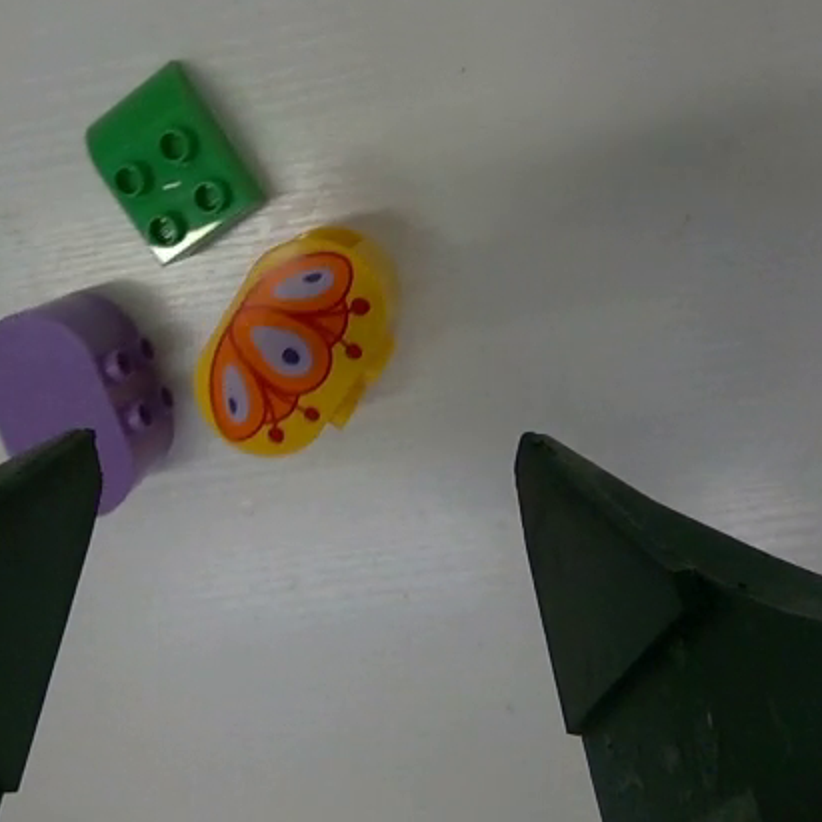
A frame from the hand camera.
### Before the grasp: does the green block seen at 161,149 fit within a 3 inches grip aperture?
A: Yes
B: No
A

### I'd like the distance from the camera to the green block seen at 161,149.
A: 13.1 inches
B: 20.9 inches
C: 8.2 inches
C

